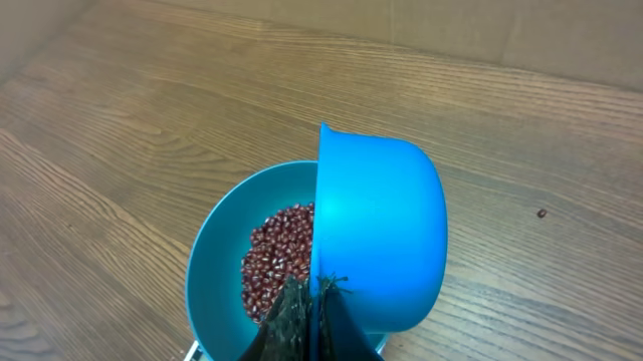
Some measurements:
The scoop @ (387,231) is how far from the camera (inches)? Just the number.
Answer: 3.9
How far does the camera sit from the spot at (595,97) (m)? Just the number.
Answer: 0.349
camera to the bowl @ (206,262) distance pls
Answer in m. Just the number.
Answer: 0.268
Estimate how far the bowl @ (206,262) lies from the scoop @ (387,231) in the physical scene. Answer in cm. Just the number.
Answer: 21.1
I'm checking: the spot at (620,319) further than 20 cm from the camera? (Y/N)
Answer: Y
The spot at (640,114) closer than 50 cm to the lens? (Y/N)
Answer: Y
